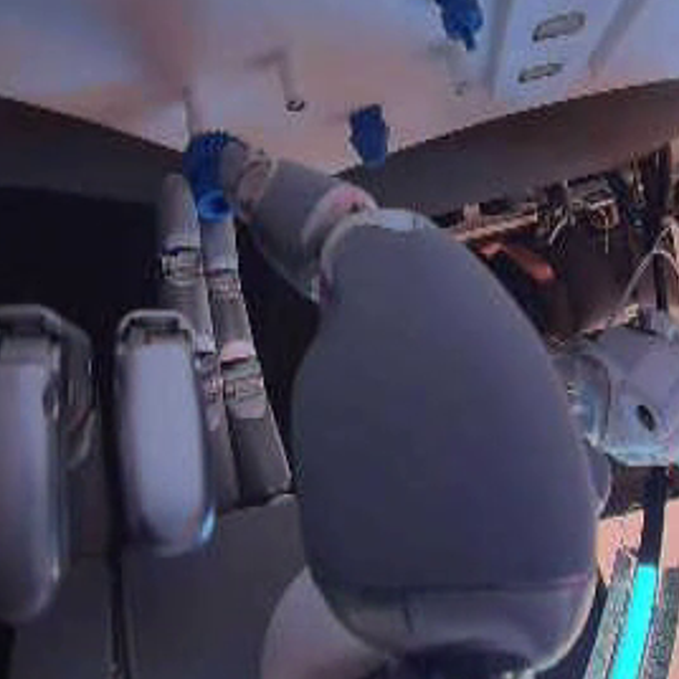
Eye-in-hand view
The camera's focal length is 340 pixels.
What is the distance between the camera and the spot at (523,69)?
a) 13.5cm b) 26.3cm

a)

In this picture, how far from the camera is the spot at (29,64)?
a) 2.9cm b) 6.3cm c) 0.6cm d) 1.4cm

b)

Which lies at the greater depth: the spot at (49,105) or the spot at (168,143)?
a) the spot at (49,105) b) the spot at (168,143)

b)

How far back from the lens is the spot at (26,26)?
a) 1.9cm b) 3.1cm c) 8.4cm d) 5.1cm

d)

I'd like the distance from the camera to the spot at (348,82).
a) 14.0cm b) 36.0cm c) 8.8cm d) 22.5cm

a)

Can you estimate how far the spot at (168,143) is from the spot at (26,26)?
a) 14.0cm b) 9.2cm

b)

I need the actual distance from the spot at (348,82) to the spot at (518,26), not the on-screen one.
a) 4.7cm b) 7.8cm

b)

